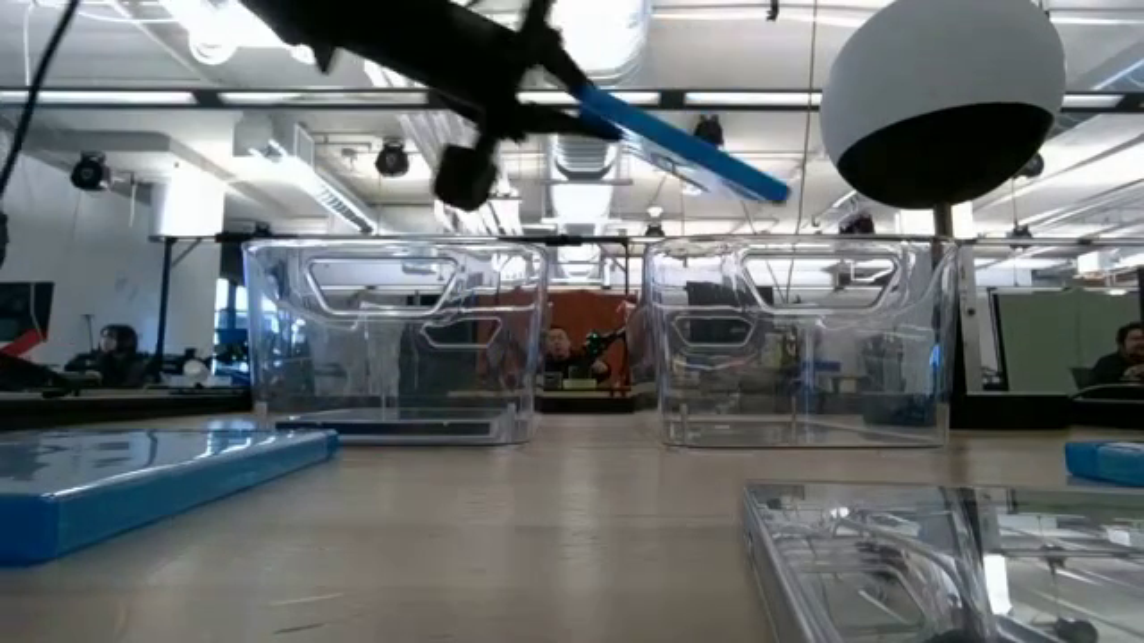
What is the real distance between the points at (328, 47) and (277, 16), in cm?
4.3
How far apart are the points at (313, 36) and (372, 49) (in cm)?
3.5
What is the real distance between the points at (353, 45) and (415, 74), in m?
0.043
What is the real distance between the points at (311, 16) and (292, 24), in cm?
4.2
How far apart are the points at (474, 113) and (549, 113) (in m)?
0.090
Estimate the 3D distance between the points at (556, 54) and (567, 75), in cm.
1.5
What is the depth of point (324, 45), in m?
0.376
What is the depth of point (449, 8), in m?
0.371
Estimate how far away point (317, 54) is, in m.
0.375
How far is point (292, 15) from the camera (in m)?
0.388
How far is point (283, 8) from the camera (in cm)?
38.1
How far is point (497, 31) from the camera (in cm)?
37.1
